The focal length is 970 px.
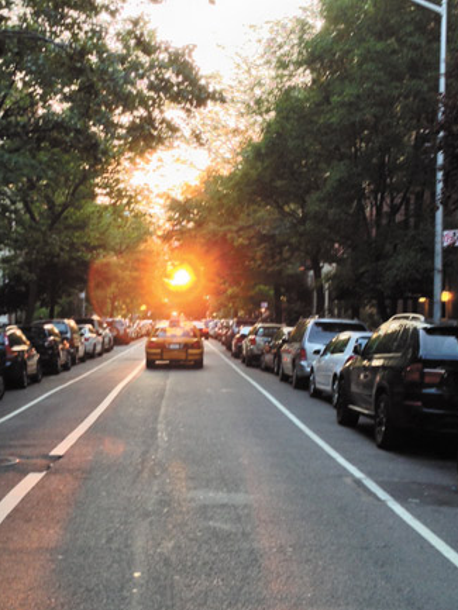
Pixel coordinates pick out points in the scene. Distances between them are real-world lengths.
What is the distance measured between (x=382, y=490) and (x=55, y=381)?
58.0 feet

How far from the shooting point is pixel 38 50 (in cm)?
1574

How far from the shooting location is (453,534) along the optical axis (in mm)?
7773

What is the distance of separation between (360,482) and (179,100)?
8.25 metres

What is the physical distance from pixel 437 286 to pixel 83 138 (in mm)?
8635

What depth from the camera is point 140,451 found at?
12.0 metres

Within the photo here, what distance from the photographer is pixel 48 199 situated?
38523 millimetres

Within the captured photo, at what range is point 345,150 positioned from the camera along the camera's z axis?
94.2 ft

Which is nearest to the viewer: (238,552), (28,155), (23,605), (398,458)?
(23,605)

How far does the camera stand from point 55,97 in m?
20.3

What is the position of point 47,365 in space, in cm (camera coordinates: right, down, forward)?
(-548, 183, 2894)

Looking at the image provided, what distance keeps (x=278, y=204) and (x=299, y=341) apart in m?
11.1

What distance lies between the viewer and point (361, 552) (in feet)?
23.0

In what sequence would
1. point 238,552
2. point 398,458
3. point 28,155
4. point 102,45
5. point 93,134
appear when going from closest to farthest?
point 238,552 → point 398,458 → point 102,45 → point 93,134 → point 28,155

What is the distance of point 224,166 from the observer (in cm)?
4352

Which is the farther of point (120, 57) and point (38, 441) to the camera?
point (120, 57)

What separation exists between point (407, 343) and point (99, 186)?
27.8m

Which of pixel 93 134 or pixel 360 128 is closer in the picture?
pixel 93 134

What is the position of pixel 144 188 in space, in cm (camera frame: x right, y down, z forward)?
(-351, -483, 4020)

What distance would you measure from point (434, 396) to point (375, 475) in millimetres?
2100

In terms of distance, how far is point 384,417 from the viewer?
514 inches

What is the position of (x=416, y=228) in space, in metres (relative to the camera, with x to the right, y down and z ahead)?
(5.24, -2.13, 27.81)

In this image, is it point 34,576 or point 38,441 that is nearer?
point 34,576
